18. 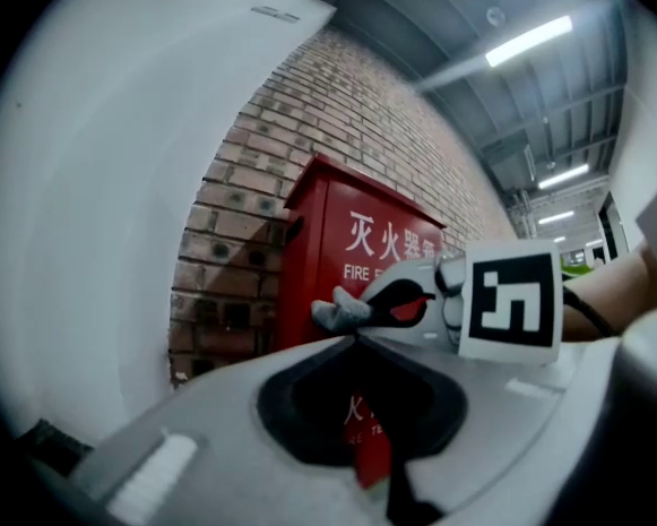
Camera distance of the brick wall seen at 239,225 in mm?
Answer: Approximately 348 mm.
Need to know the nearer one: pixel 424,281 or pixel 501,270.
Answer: I'd say pixel 501,270.
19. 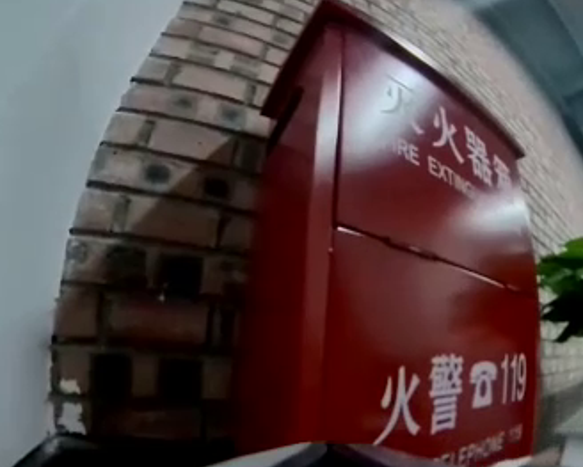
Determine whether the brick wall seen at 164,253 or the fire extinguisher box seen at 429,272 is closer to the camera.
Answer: The nearer one is the fire extinguisher box.
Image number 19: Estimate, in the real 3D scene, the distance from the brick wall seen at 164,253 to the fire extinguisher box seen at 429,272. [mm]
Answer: Straight line: 277 mm.
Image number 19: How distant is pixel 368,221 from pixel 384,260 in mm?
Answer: That's roughly 27 mm.
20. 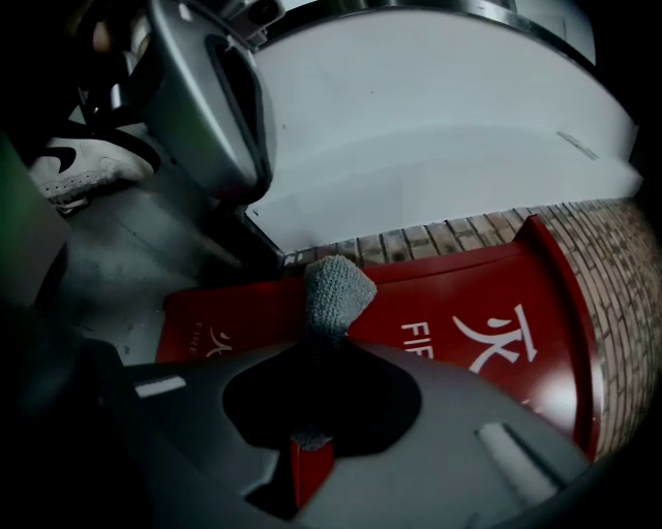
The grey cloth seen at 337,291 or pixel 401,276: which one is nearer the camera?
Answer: Going with the grey cloth seen at 337,291.
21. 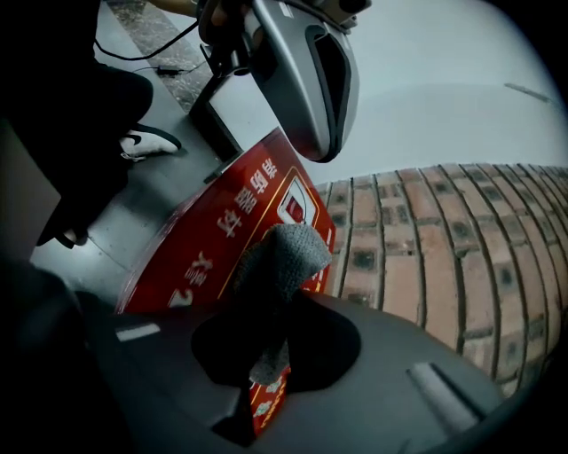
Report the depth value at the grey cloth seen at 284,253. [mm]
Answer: 103 mm or so.
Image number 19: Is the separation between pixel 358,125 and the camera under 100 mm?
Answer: No
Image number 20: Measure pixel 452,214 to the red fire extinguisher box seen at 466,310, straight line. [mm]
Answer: Roughly 358 mm.
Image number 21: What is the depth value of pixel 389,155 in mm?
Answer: Pixel 389,155 sits about 261 mm away.
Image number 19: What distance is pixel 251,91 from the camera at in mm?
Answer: Approximately 434 mm.
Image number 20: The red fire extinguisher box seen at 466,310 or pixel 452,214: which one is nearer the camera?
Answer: The red fire extinguisher box seen at 466,310 is closer to the camera.
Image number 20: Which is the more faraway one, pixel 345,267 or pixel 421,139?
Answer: Pixel 421,139 is deeper.
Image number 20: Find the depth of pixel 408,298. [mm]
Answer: Depth: 110 mm.
